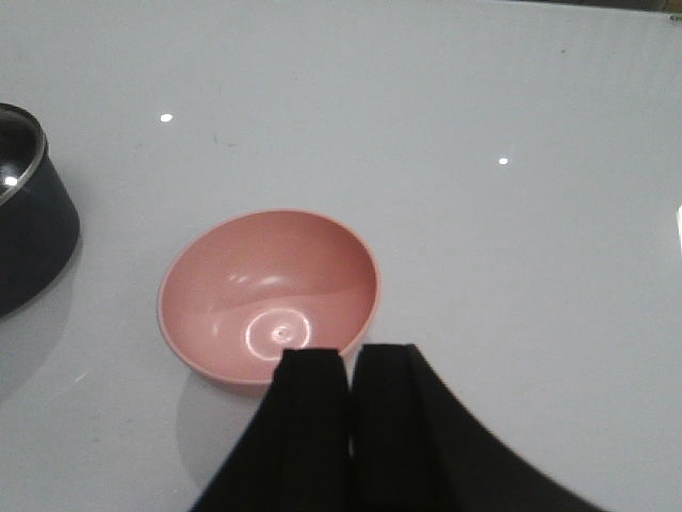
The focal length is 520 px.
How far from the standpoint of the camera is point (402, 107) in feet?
1.829

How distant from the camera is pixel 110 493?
0.977 ft

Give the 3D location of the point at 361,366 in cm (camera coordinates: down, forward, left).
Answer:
(2.4, 10.2, -0.5)

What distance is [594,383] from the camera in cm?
33.3

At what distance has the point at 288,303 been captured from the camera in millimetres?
366

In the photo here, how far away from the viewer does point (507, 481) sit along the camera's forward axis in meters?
0.070

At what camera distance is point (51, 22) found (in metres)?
0.737

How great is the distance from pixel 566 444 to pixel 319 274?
0.604 ft

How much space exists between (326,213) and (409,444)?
0.370 meters

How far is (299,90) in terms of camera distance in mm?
589

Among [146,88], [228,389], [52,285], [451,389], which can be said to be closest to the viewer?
[228,389]

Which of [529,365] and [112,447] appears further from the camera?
[529,365]

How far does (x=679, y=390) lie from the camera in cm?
32.8

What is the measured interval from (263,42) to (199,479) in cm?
54.0

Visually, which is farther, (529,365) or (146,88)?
(146,88)

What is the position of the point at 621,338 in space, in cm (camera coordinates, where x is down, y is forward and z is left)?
(6.4, 35.4, -19.0)

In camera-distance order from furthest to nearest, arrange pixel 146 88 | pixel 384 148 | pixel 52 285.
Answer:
1. pixel 146 88
2. pixel 384 148
3. pixel 52 285

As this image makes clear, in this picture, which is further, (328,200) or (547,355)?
(328,200)

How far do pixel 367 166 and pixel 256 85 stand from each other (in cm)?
19.5

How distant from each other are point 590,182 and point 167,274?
361mm

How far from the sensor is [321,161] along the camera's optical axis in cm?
49.9

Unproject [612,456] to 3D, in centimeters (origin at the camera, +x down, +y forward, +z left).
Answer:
(12.1, 30.3, -15.7)

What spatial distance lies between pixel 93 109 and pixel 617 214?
0.531 metres
